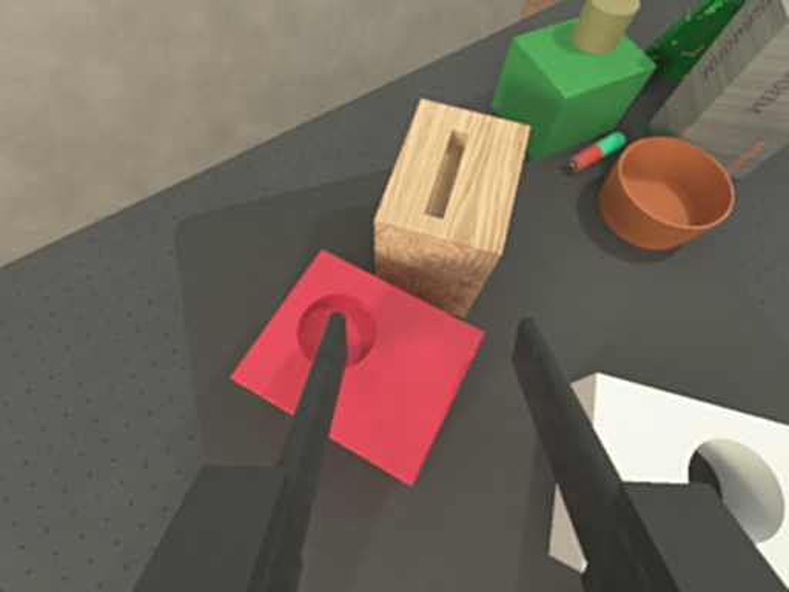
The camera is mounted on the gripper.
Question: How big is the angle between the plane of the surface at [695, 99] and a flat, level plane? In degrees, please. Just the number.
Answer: 90

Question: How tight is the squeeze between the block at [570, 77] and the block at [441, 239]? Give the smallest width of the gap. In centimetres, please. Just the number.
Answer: 6.0

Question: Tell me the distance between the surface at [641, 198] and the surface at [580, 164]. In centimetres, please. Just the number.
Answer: 4.6

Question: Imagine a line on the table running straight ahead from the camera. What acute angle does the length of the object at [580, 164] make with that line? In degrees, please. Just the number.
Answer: 52

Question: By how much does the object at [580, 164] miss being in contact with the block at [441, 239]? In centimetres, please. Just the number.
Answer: 6.9

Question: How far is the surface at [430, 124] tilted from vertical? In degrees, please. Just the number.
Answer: 90

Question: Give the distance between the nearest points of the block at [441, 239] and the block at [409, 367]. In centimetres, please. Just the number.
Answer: 1.4

